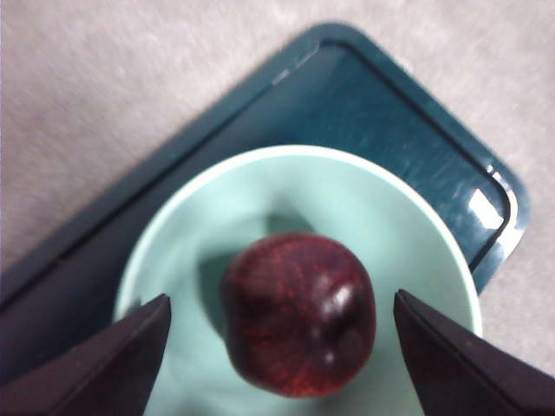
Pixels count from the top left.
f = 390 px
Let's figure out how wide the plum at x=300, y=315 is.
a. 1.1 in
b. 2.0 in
b
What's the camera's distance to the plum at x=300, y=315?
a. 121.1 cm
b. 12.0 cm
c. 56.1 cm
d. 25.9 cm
b
